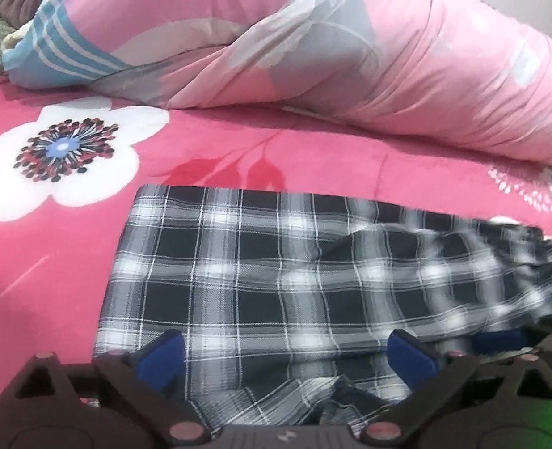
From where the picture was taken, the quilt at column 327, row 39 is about 33cm away.
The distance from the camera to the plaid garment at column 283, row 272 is 26cm.
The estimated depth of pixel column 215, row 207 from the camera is 29cm.
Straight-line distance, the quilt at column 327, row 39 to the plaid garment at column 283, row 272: 26cm.
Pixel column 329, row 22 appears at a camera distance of 32cm.
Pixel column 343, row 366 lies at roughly 21cm from the camera.
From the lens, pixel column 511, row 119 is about 39cm away.
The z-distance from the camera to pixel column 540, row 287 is 28cm.
